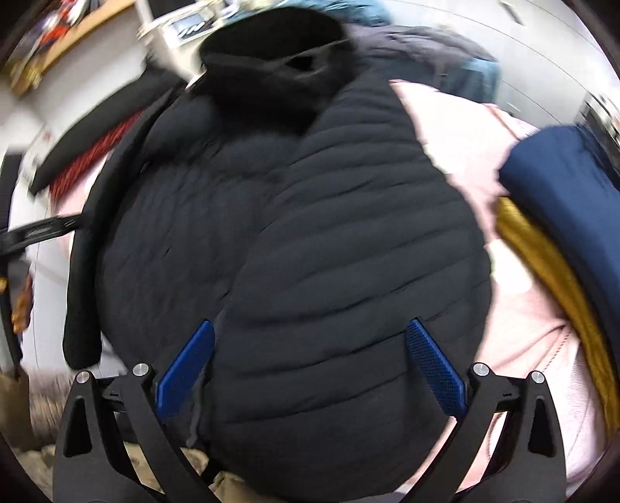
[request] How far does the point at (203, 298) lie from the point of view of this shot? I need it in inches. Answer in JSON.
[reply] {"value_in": 7.3}
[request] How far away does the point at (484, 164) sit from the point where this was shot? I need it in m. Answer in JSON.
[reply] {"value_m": 0.291}
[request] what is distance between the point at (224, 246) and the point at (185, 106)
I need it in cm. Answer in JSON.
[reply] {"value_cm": 26.5}
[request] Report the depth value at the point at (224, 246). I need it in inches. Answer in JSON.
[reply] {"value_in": 8.2}
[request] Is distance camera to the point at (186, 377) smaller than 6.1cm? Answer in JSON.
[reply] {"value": false}
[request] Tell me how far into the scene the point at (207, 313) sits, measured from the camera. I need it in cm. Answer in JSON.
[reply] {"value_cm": 17.9}
